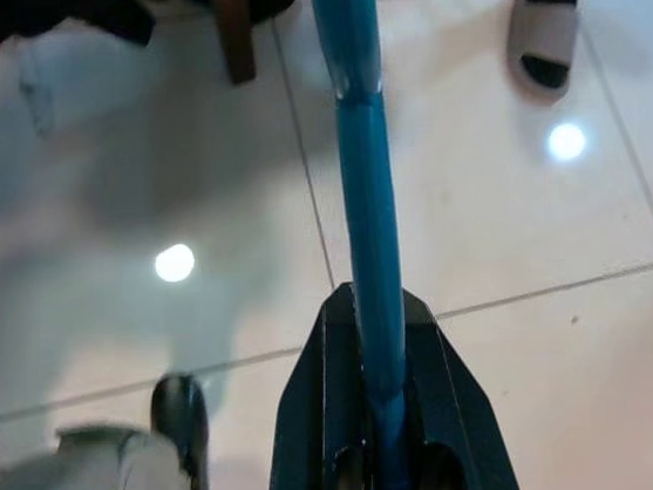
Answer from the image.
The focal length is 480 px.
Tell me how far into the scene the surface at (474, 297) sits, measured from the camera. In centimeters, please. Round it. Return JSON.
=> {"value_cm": 74}
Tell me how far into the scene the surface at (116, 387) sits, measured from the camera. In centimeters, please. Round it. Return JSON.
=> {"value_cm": 67}
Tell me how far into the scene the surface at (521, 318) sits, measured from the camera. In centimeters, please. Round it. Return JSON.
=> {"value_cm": 74}
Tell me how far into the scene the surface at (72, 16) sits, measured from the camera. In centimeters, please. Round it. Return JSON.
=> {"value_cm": 79}
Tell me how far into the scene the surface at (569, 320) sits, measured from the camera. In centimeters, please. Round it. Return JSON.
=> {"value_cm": 75}
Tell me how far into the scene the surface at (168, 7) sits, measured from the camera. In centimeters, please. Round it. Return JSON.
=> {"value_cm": 82}
